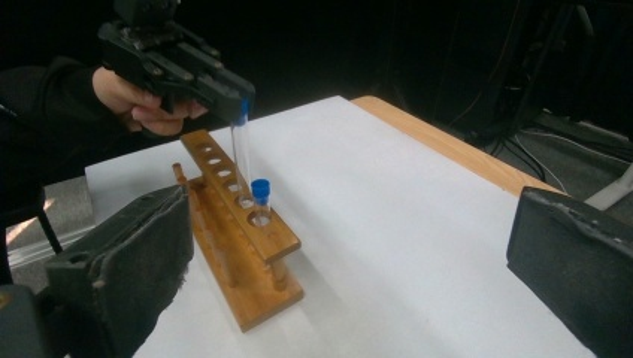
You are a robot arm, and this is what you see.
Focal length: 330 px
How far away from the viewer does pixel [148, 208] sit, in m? 0.073 m.
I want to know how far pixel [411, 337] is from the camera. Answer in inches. That's 11.7 in.
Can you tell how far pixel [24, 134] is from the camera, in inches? Approximately 13.0 in.
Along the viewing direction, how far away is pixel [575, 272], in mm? Looks like 69 mm.
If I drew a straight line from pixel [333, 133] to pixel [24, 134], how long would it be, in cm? About 42.6 cm apart.
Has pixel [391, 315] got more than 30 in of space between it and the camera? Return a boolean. False
